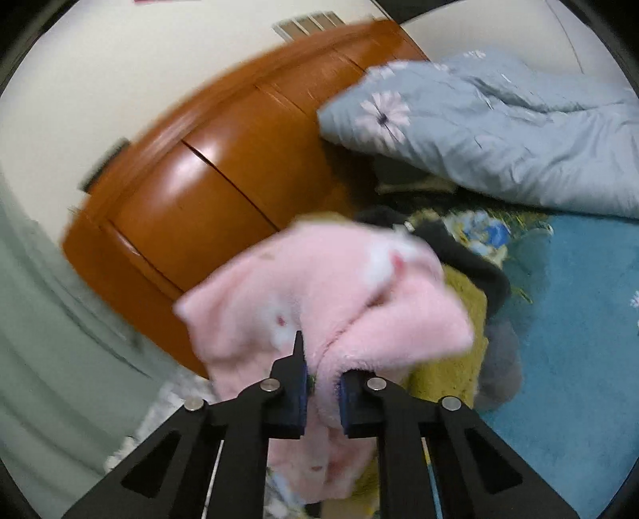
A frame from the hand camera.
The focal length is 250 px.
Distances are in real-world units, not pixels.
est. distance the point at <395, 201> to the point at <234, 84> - 54.2 cm.
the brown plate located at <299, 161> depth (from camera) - Not visible.
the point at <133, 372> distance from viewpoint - 53.9 cm.
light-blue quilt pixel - <499, 132>
